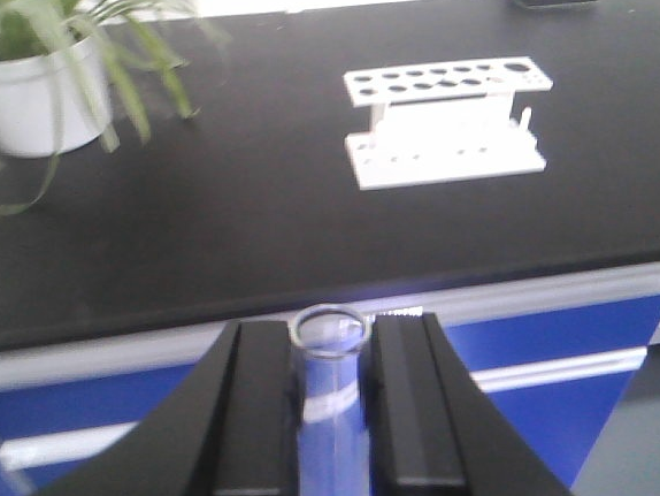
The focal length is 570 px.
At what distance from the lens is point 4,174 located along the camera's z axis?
66.3 centimetres

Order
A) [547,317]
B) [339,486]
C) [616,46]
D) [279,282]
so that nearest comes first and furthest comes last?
[339,486]
[279,282]
[547,317]
[616,46]

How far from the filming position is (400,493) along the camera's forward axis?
0.245 ft

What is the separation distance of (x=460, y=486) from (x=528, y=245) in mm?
511

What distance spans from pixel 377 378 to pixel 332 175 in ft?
1.85

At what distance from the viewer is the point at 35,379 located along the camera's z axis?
0.57 m

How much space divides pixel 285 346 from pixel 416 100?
551 millimetres

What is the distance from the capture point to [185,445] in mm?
76

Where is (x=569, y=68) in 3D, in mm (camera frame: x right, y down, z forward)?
(360, -270, 840)

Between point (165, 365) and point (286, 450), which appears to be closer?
point (286, 450)

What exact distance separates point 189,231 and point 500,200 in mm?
331

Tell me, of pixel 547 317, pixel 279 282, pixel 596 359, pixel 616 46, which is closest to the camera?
pixel 279 282

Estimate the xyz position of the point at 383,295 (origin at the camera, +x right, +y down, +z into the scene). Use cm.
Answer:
(5.0, 4.4, 52.8)

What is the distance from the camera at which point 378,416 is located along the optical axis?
9.0 cm

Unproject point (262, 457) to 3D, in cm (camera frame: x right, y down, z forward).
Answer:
(-0.9, 2.9, 8.0)

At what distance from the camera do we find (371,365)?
10.3cm

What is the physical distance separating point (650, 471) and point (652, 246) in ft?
2.81

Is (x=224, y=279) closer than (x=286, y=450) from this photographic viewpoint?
No

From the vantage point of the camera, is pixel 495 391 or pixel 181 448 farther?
pixel 495 391

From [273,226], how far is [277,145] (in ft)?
0.52

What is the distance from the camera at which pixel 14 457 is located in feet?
2.15

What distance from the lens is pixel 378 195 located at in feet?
2.03

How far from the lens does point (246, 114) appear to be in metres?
0.76
